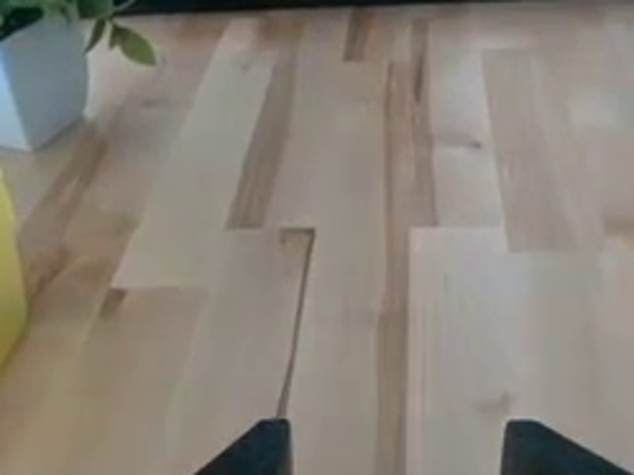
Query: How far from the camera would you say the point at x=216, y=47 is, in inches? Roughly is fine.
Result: 22
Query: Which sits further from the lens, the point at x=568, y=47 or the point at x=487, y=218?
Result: point at x=568, y=47
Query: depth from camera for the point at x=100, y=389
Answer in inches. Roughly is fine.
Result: 12
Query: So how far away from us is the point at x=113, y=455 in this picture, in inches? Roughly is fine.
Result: 11
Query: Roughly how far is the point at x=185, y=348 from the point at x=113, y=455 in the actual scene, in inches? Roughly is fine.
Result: 2
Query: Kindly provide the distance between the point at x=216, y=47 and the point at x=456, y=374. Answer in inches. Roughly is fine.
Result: 13
